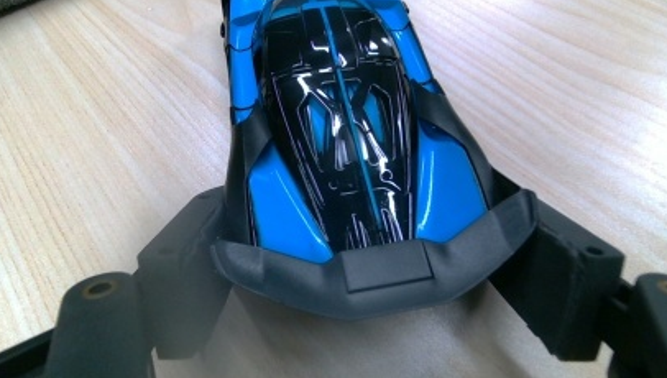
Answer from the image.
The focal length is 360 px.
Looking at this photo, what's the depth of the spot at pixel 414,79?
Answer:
9.1 centimetres
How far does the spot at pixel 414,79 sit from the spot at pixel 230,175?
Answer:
5.2 centimetres
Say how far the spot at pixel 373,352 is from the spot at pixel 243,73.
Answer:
8.2 centimetres
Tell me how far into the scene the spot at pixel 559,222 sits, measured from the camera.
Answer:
6.9 centimetres
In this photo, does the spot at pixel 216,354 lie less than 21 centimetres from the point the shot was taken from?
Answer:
Yep
